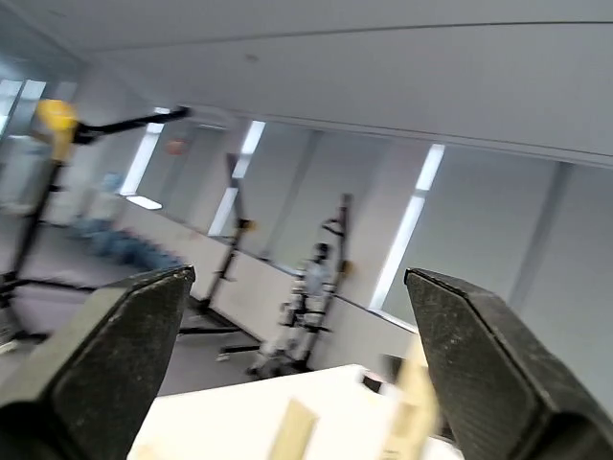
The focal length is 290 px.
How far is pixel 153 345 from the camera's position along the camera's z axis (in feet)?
0.249

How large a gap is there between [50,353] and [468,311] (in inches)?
3.30

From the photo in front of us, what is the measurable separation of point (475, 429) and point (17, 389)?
0.275 ft

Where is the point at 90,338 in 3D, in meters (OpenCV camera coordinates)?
(-0.041, 0.017, 0.055)

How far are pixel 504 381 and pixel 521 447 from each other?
11 millimetres

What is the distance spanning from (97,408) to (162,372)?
0.088 feet

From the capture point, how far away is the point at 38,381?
0.044m

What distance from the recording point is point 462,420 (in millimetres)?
66

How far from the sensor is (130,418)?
6.6cm

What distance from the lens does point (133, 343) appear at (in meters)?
0.067

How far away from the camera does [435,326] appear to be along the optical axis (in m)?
0.081

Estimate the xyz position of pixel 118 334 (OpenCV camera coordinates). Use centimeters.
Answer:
(-4.0, 1.8, 6.2)

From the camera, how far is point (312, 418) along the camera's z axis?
30.3cm

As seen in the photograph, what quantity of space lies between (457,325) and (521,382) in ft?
0.065

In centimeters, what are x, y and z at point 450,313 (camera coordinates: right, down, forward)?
(3.6, 1.6, 7.3)

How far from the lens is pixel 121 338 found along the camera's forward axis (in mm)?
63

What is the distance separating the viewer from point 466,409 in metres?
0.065
